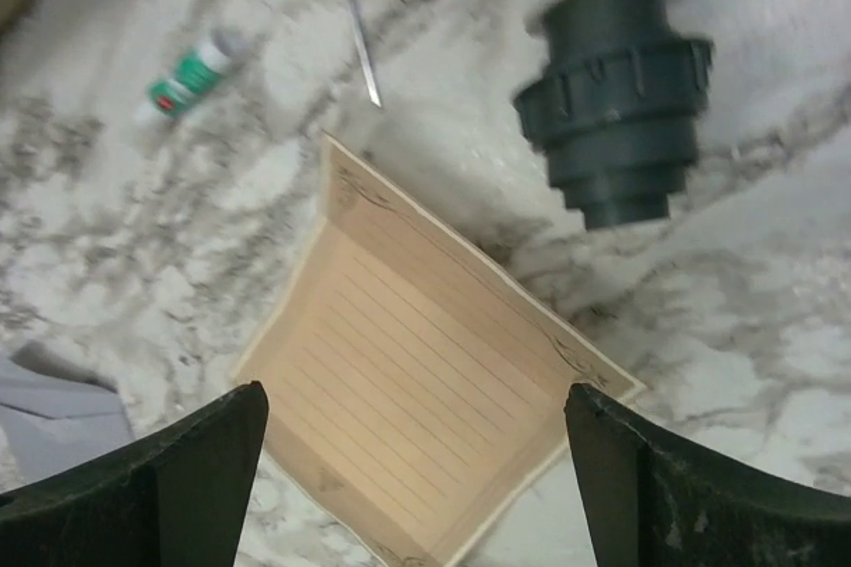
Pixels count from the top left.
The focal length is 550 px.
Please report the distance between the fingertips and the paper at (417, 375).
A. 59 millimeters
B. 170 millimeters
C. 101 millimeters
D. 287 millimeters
B. 170 millimeters
